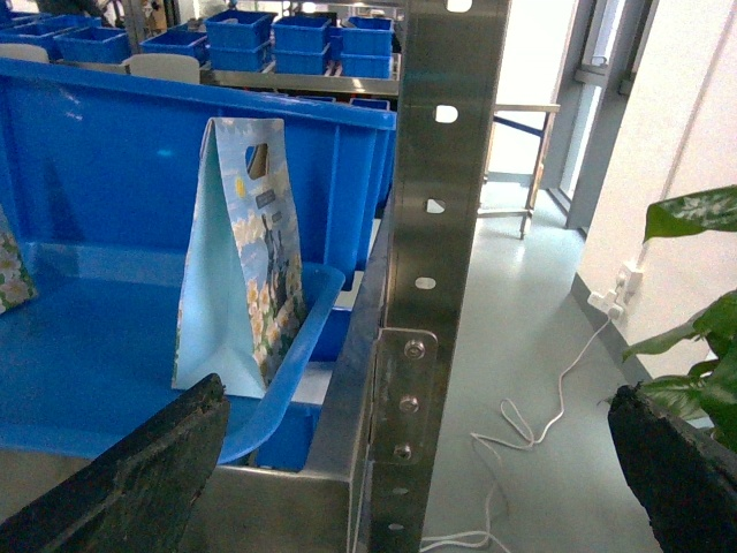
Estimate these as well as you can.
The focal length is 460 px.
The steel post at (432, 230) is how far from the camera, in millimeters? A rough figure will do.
268
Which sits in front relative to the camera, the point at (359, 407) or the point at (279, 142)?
point at (359, 407)
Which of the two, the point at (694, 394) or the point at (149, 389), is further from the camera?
point at (694, 394)
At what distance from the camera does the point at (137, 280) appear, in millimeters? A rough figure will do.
426
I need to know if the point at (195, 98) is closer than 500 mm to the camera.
Yes
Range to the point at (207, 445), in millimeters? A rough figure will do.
92
